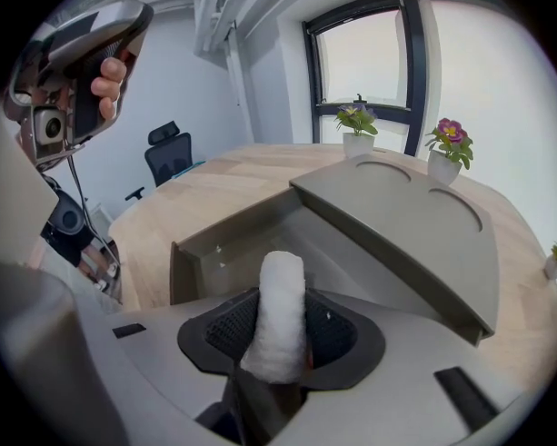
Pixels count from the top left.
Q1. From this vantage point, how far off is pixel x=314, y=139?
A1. 126.3 cm

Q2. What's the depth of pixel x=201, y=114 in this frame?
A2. 127.9 cm

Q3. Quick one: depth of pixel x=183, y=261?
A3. 13.1 cm

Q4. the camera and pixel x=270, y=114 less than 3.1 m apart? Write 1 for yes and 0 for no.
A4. 1

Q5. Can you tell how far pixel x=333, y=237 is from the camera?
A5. 14.4 cm

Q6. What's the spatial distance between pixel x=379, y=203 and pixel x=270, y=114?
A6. 163.3 cm

